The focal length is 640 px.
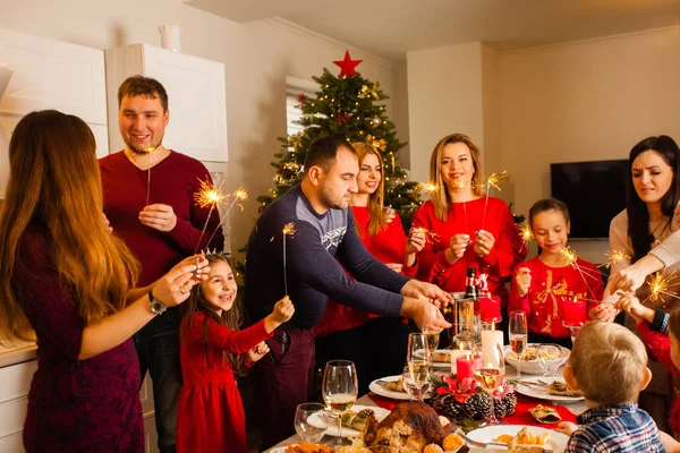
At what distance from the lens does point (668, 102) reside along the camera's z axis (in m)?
6.30

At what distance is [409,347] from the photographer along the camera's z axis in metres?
1.87

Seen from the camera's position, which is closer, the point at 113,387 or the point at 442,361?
the point at 113,387

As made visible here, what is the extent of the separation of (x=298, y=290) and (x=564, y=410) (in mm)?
1072

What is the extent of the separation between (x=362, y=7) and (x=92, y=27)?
6.85ft

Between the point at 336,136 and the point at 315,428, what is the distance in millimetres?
1371

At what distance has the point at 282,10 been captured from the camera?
14.9 feet

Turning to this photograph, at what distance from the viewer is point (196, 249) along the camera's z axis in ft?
8.61

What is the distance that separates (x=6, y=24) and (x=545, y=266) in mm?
2984

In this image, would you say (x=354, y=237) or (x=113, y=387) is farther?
(x=354, y=237)

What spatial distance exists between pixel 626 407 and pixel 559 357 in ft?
2.81

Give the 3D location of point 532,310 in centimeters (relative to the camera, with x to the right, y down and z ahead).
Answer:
(88, 39, 292)

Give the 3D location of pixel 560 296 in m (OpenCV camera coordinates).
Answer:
(1.03, 0.32, 2.96)

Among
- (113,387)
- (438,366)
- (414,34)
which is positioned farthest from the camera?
(414,34)

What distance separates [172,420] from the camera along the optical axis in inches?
109

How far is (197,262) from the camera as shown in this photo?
1.67 m

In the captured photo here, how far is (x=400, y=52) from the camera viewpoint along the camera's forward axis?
6934mm

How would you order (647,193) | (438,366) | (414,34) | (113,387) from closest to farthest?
1. (113,387)
2. (438,366)
3. (647,193)
4. (414,34)

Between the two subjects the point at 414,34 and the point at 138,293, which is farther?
the point at 414,34

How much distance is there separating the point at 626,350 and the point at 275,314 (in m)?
1.04

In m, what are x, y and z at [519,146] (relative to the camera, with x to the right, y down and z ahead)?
(1.99, -0.88, 7.02)

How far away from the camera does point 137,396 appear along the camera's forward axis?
187 centimetres

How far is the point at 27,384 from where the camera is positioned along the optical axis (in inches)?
104
